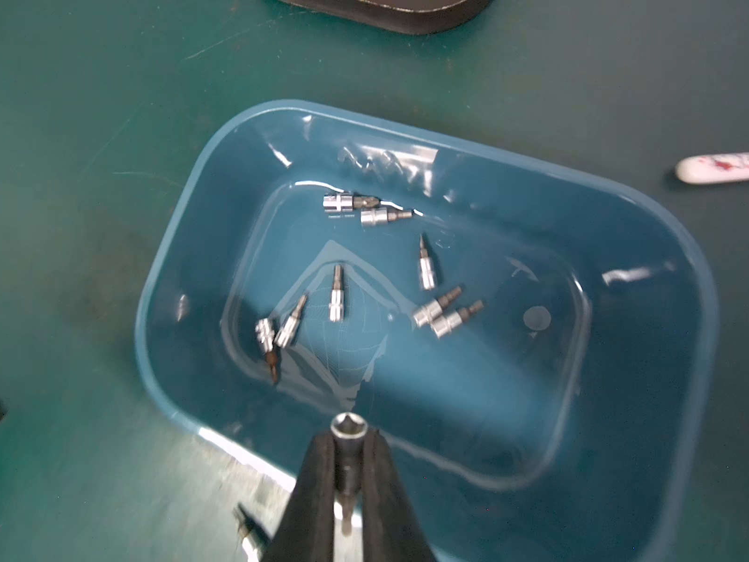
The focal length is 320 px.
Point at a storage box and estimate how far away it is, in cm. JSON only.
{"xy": [198, 254], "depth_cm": 19.2}
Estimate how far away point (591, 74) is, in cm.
22.1
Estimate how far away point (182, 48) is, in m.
0.281
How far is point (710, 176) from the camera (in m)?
0.189
